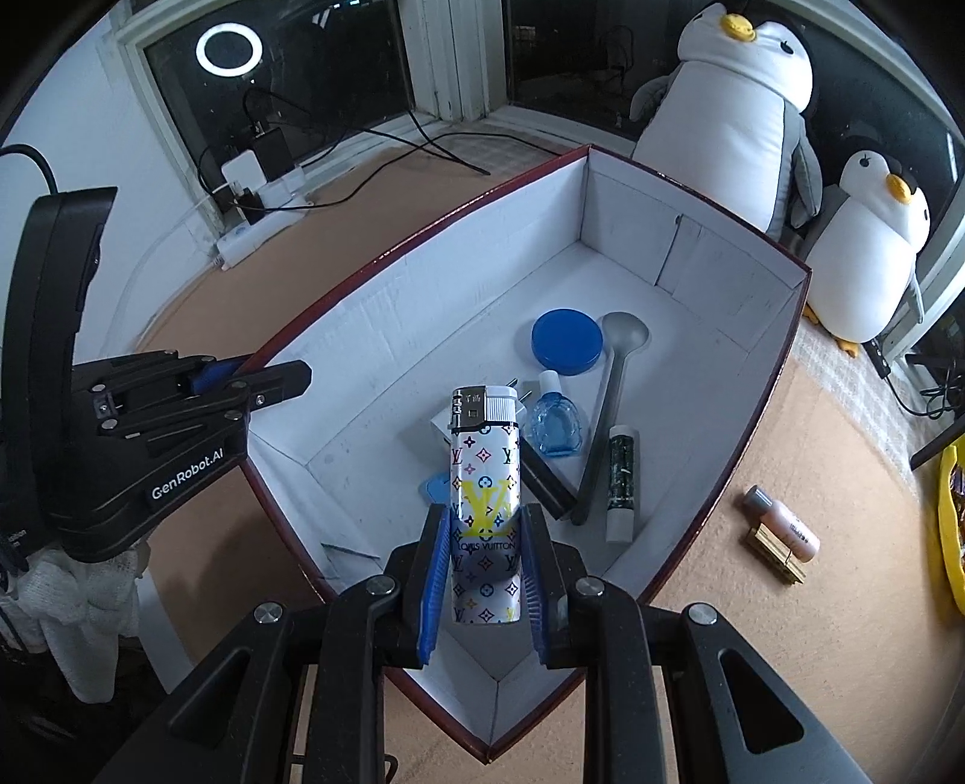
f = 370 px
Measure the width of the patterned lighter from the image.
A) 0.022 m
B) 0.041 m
A
